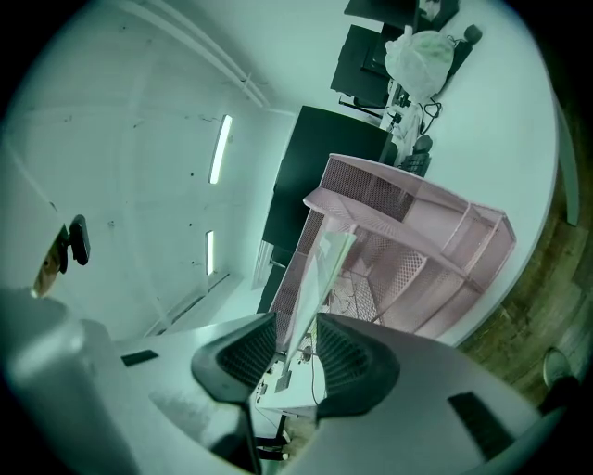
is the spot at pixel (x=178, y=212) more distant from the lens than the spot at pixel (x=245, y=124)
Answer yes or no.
No
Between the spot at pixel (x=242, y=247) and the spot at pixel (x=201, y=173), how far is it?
About 2.08 m
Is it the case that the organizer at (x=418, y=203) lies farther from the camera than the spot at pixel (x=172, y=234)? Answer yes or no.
No
